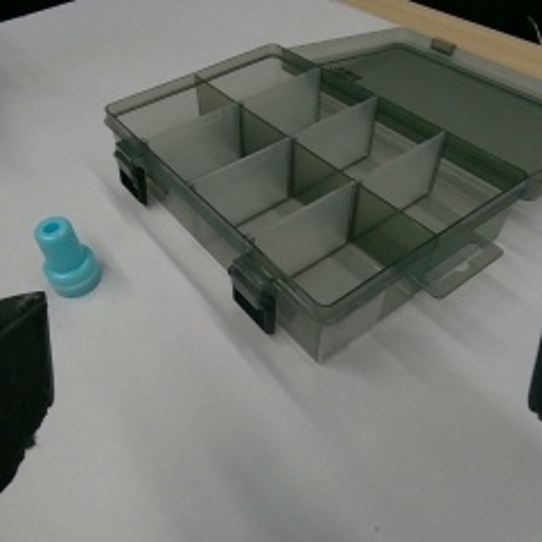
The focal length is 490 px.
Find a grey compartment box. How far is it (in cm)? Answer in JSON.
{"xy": [339, 208], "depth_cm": 23.7}
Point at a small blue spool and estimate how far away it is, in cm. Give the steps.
Pixel: (71, 267)
Endpoints: (47, 220), (84, 293)
Size in pixels = √((84 - 47)² + (293 - 220)²) = 82 px
True size ≈ 4.0 cm
Distance = focal length × true size / size in pixels = 490 × 4.0 / 82 = 23.9 cm
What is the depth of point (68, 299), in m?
0.251
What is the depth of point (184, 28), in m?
0.469
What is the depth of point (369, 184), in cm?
23.9
